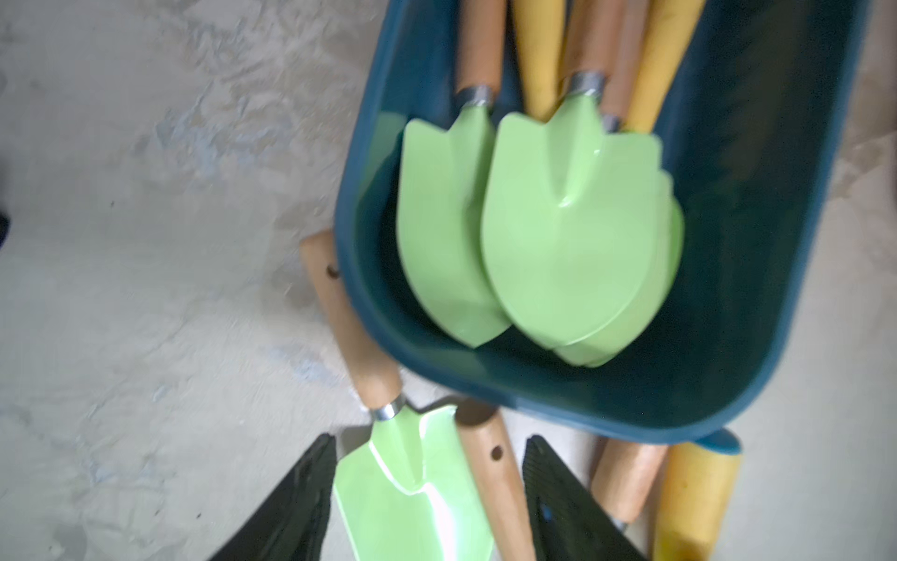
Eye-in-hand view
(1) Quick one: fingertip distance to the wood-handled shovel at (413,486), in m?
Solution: Roughly 0.087 meters
